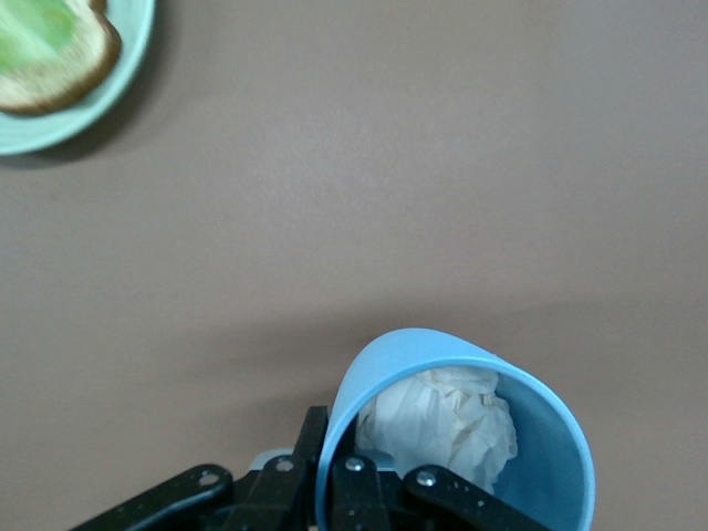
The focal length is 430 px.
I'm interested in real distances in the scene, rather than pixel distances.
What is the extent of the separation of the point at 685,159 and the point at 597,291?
0.100 meters

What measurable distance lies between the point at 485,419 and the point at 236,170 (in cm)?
20.8

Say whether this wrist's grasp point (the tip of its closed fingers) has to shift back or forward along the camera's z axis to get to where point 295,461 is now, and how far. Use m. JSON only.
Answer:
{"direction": "back", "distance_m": 0.045}

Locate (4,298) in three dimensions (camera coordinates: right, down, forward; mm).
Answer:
(-235, 19, 283)

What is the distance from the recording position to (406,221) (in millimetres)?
278

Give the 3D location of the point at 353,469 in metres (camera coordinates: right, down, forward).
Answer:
(-0.001, 0.054, 0.116)

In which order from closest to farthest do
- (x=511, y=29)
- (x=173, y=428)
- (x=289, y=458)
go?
(x=289, y=458), (x=511, y=29), (x=173, y=428)

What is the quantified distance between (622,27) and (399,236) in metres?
0.191

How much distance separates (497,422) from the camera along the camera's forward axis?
0.169 metres

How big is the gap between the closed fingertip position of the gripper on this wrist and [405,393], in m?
0.033

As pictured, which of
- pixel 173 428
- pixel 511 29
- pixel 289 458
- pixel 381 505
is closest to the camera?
pixel 381 505

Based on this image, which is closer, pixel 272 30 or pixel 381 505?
pixel 381 505

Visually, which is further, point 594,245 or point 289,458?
point 594,245

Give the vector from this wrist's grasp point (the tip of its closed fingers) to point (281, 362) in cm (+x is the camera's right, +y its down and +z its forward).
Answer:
(-4.0, -0.1, 12.1)

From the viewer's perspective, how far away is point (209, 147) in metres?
0.275

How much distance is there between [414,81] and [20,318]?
0.303m

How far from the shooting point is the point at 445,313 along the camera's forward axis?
28.2 centimetres

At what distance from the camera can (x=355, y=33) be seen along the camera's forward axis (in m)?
0.269

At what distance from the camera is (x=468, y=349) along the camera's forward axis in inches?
5.94

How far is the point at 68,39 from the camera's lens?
24.6 cm

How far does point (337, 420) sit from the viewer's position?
0.127 meters

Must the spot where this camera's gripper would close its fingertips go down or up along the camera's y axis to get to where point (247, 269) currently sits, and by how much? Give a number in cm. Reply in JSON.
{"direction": "up", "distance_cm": 6.3}

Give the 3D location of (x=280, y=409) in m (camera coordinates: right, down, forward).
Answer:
(-0.052, 0.094, 0.288)

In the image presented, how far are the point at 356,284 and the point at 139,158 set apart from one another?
16.2 centimetres

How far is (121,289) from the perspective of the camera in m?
0.282

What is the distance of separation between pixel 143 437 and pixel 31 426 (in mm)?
77
